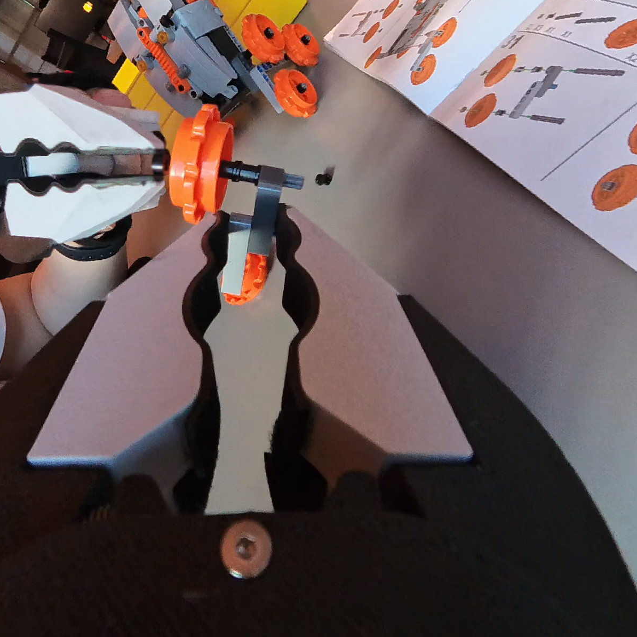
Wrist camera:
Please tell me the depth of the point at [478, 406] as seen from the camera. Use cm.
7.9
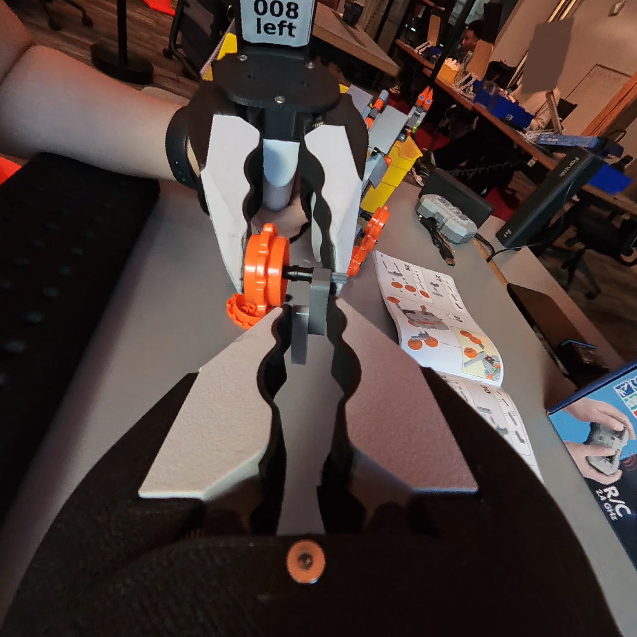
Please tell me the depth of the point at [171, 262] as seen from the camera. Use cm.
28.9
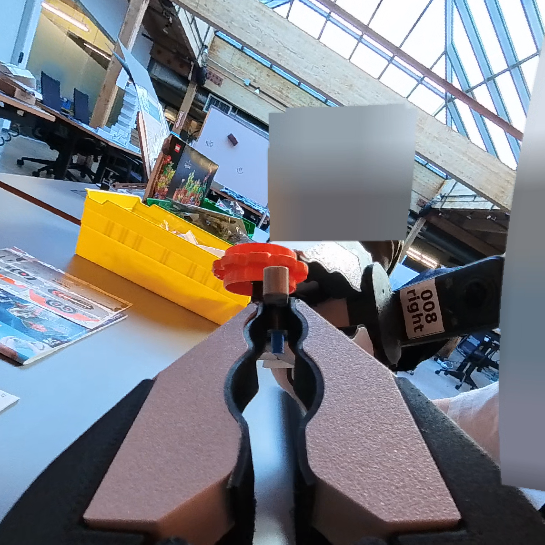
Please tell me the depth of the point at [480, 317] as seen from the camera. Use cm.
24.3
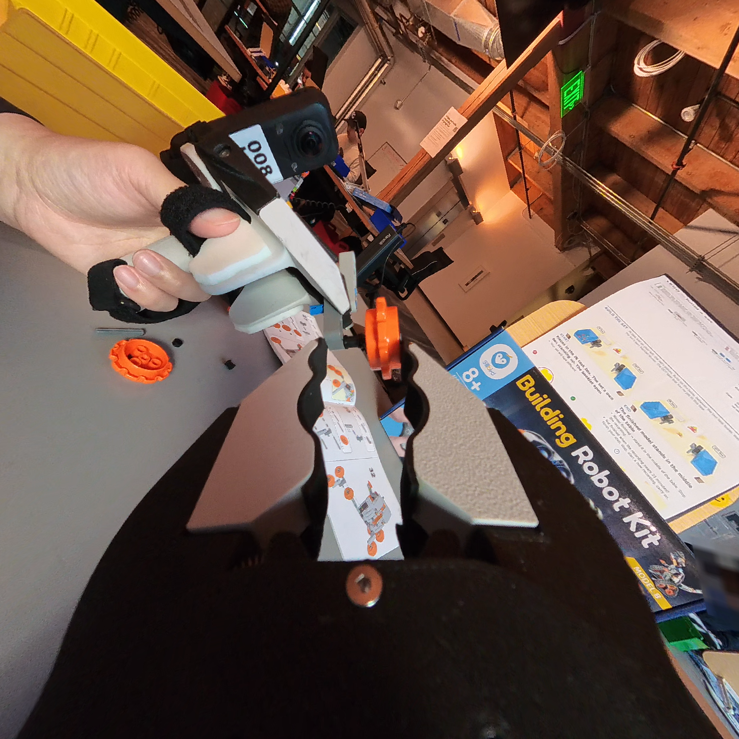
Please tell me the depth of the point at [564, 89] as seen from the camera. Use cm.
317.5
